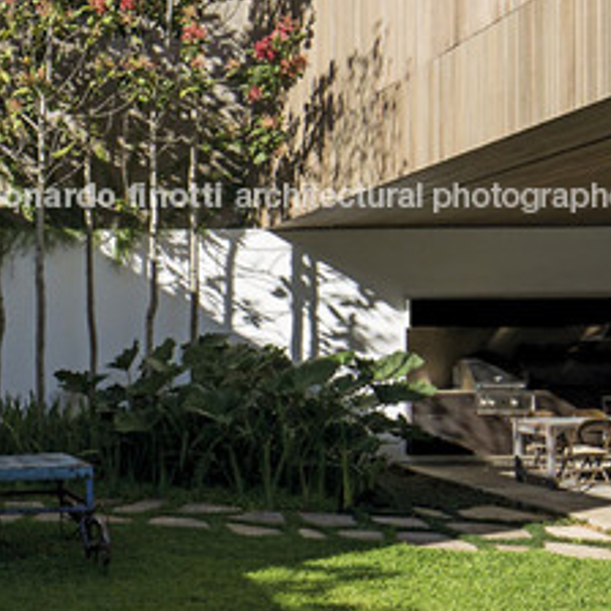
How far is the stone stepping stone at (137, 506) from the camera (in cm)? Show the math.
Opposite edges: (118, 511), (162, 502)
Real span ≈ 30.1 cm
Span in pixels = √((162 - 118)² + (511 - 502)²) = 45 px
Focal length ≈ 1390 px
Distance = focal length × real span / span in pixels = 1390 × 30.1 / 45 = 929.8 cm
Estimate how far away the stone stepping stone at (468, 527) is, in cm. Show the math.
Opposite edges: (444, 525), (498, 530)
Real span ≈ 33.8 cm
Span in pixels = √((498 - 444)² + (530 - 525)²) = 54 px
Distance = focal length × real span / span in pixels = 1390 × 33.8 / 54 = 870.0 cm
